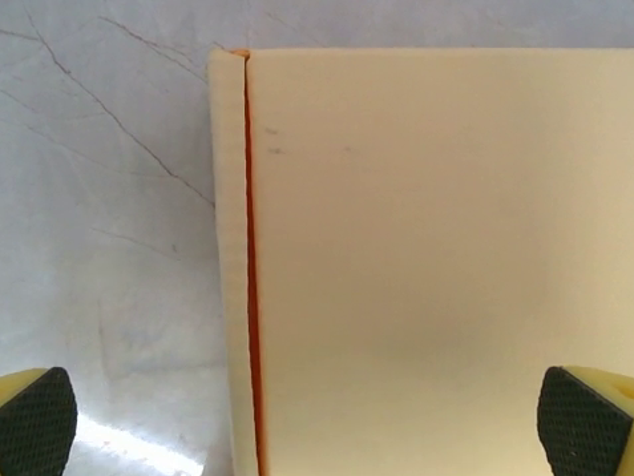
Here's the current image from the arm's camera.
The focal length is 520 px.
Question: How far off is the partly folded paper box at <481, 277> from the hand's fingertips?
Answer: 0.045 m.

